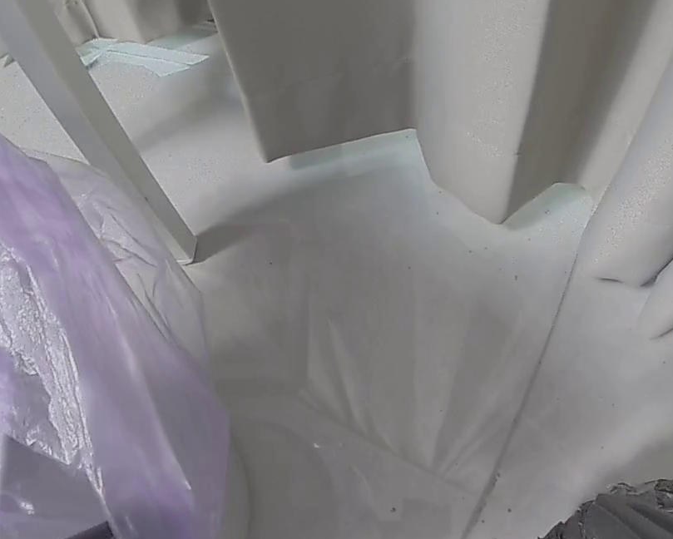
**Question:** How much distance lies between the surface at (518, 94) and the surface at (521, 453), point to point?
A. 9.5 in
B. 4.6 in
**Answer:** A.

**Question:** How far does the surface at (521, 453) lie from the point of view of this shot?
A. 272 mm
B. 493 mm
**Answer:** A.

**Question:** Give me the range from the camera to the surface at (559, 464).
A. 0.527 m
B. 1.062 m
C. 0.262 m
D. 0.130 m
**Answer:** C.

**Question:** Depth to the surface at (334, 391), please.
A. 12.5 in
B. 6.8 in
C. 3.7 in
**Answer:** A.

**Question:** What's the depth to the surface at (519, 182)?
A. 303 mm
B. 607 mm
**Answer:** A.

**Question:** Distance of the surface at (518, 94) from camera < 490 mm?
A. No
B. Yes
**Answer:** B.

